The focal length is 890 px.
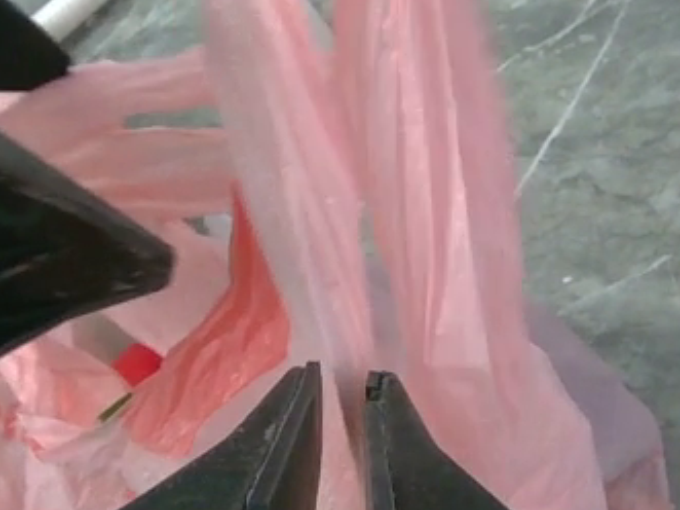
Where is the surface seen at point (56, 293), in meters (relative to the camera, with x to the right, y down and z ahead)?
(-0.064, 0.009, 0.203)

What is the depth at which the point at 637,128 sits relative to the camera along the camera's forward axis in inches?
16.82

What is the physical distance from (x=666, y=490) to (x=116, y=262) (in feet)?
0.820

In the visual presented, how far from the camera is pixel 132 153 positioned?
0.270 meters

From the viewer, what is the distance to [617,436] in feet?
1.149

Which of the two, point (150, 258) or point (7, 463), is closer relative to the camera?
point (150, 258)

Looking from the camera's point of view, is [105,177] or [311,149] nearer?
[311,149]

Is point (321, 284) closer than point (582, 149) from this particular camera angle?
Yes

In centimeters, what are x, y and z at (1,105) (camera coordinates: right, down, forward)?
(-10.1, -4.4, 27.1)

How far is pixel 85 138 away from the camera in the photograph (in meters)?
0.271

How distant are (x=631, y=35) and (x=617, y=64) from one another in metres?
0.018

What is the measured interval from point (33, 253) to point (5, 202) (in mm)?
15

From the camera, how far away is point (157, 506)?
87 millimetres

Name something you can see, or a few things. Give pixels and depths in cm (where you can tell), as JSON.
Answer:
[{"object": "fake fruits", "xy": [140, 365]}, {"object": "bag", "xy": [432, 196], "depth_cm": 15.9}]

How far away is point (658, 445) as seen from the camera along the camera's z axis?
0.358m

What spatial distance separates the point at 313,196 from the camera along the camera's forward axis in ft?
0.499

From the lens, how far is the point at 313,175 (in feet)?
0.500

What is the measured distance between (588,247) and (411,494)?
343mm
